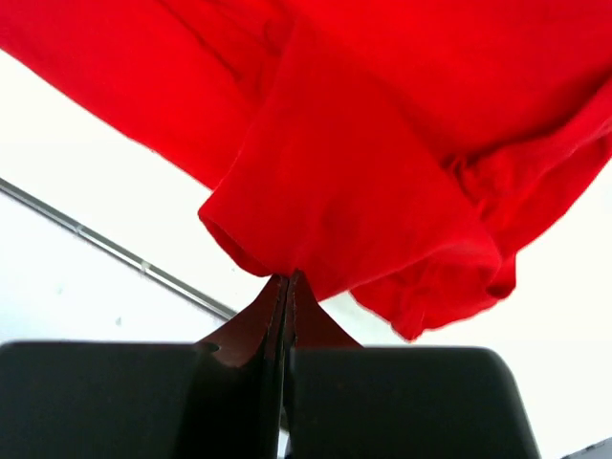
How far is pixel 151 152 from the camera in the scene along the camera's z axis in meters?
0.275

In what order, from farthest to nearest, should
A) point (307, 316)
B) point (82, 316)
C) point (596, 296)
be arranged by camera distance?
point (82, 316)
point (596, 296)
point (307, 316)

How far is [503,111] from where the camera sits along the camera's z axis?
21.3 centimetres

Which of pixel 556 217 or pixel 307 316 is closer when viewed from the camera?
pixel 307 316

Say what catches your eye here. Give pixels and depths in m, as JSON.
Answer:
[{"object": "t-shirt", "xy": [382, 153], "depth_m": 0.219}]

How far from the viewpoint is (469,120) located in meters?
0.218

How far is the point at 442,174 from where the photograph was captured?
0.220 meters

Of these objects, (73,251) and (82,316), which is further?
(82,316)

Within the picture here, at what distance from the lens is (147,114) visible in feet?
0.846

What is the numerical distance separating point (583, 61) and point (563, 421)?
13.26 inches

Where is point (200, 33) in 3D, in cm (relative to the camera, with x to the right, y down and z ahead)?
(-6.4, -12.1, 22.4)

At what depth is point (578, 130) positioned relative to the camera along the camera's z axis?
202mm

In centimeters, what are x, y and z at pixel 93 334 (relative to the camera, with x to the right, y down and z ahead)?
(-22.8, 10.6, 39.7)

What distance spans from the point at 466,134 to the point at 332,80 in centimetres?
8.6

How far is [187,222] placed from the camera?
30.4 cm

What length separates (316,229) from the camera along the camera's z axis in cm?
20.1

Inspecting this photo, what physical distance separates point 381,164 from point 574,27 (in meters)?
0.118

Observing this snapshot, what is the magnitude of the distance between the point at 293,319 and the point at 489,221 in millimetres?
201
